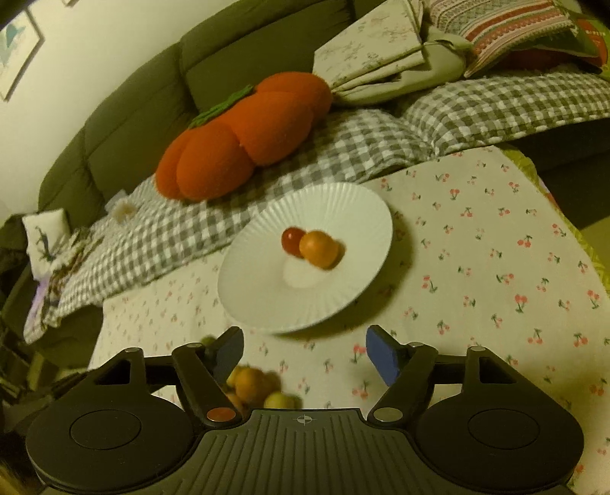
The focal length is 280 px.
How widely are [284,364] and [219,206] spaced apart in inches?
11.49

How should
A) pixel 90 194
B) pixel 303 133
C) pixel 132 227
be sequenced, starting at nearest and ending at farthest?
pixel 303 133 < pixel 132 227 < pixel 90 194

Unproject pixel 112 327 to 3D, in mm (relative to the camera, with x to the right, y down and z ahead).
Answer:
(-397, 130, 476)

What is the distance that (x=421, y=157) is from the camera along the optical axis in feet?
1.164

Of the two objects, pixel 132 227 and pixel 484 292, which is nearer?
pixel 484 292

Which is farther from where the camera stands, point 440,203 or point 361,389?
point 440,203

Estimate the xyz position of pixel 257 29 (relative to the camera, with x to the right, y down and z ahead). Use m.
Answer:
(-0.146, -0.709, 0.634)

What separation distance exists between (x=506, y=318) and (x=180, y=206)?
0.531 meters

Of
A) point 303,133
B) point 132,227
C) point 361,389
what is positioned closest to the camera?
point 361,389

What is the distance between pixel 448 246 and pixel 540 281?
106mm

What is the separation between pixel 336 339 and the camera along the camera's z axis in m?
0.261

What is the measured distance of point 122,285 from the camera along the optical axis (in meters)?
0.513

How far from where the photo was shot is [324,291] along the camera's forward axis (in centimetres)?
29.1

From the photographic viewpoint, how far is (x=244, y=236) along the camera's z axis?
0.381 m

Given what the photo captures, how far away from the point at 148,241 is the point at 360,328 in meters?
0.436

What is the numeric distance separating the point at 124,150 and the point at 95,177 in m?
0.233

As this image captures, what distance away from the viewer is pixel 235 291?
12.71 inches

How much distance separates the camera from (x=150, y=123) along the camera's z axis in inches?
31.80

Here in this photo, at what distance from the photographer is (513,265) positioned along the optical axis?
0.216m

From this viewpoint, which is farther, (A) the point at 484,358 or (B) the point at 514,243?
(B) the point at 514,243

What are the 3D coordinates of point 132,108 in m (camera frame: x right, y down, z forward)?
(-0.642, -0.577, 0.794)

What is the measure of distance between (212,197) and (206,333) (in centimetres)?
21.1

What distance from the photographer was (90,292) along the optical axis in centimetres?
55.2
